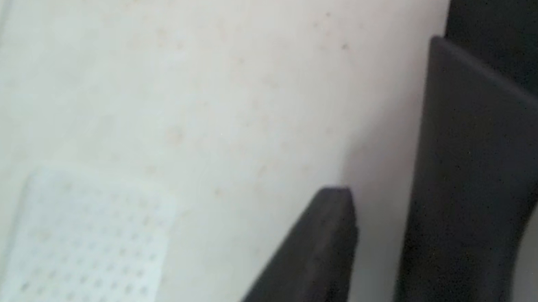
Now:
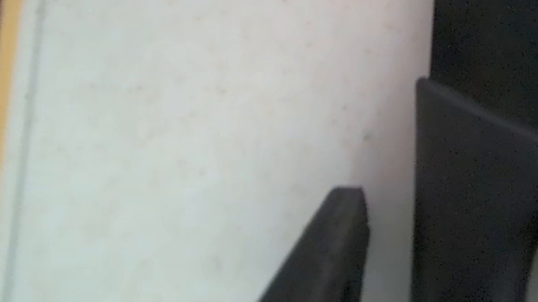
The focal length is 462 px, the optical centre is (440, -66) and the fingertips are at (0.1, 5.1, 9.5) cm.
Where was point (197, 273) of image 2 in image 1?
[159, 139]
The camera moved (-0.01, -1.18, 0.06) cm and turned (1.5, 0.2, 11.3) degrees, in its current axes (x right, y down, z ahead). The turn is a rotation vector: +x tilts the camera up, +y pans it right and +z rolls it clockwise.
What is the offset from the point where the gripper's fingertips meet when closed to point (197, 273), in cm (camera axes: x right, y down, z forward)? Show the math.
Same point in image 1: (159, 139)
Lens distortion: small, but non-square pixels can throw off triangulation
Depth ≈ 9.5 cm
Right of the camera ≈ -5.0 cm
Down from the camera ≈ 6.5 cm
Offset = (right, down, depth) - fingertips = (-5.0, 6.5, 9.5) - (0.1, 5.1, 9.5) = (-5.1, 1.4, 0.0) cm
Is that point where the fingertips would close? no
